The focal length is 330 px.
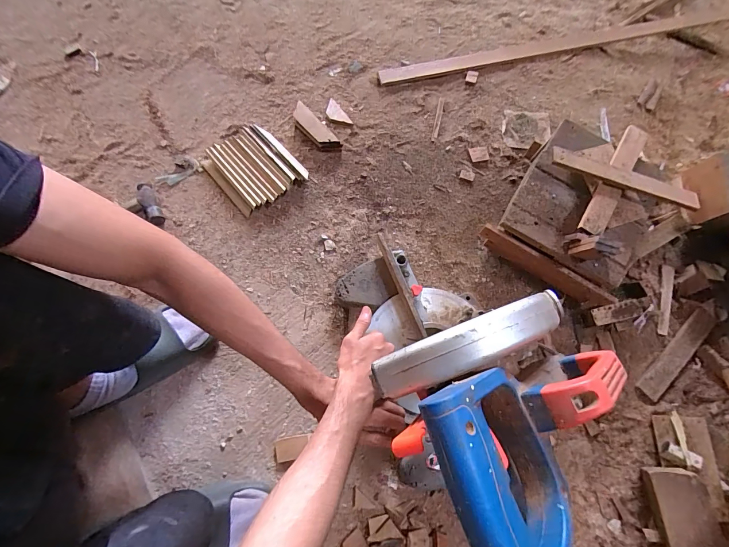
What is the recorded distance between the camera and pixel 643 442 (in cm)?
55.6

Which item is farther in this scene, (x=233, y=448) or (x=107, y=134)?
(x=107, y=134)

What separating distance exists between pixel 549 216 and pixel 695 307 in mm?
340

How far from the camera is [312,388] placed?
45.0 cm

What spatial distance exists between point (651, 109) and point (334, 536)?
107.2cm

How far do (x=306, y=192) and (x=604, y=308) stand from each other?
60.0 centimetres

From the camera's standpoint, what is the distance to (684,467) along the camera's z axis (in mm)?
523

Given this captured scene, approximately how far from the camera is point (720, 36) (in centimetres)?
84.9

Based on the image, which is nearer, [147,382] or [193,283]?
[193,283]

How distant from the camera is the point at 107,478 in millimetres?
515

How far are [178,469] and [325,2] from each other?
1126 millimetres

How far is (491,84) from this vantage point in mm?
772

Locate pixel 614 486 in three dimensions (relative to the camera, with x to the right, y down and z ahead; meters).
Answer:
(0.401, 0.341, 0.538)

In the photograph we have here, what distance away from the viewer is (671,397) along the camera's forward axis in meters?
0.575

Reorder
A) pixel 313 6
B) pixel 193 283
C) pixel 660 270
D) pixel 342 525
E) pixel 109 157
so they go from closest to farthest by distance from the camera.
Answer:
pixel 193 283
pixel 342 525
pixel 660 270
pixel 109 157
pixel 313 6

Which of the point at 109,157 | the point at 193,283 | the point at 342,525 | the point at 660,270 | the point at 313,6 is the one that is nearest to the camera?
the point at 193,283

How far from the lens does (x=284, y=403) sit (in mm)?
570

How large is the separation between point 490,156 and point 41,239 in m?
0.726

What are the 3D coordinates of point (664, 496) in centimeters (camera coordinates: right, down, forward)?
(44.9, 33.2, 50.1)

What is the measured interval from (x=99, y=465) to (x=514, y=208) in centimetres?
78.5

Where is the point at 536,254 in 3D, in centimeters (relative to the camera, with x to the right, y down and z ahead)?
(29.8, -3.2, 58.1)

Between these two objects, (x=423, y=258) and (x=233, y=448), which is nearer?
(x=233, y=448)

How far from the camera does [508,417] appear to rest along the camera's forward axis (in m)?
0.295
